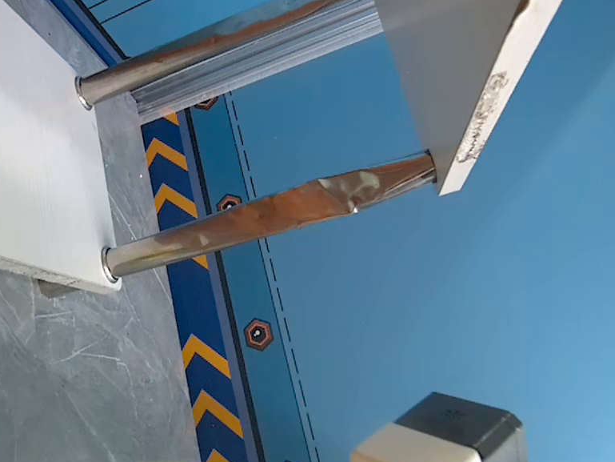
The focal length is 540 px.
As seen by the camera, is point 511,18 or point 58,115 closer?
point 511,18

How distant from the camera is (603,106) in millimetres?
853

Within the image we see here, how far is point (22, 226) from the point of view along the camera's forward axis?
0.318 m

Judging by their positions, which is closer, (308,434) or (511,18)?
(511,18)

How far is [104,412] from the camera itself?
19.40 inches

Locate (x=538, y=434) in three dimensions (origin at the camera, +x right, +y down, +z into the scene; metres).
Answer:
(0.280, 0.244, 0.778)

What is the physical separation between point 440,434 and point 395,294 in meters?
0.666

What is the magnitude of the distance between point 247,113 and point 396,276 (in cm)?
34.4

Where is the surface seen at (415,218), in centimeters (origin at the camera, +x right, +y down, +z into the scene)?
(14.5, -1.6, 84.9)

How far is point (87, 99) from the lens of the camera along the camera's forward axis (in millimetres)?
470

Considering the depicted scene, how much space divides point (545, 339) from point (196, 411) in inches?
19.25

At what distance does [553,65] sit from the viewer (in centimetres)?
87.2

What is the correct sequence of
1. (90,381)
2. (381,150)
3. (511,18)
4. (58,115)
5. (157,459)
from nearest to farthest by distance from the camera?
(511,18), (58,115), (90,381), (157,459), (381,150)

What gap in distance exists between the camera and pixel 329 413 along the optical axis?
804 mm

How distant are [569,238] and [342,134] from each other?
1.081 feet

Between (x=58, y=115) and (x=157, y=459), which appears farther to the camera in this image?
(x=157, y=459)

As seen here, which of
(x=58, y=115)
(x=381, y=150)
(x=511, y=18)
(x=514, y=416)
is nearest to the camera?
(x=514, y=416)

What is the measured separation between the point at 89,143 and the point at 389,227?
50.0 cm

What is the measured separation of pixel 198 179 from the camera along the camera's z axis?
0.897 m

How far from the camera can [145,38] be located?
793mm

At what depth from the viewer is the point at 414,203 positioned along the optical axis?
0.853 metres

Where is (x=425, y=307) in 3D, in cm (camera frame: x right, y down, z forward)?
(15.4, 10.1, 82.3)

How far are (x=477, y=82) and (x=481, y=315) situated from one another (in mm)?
584
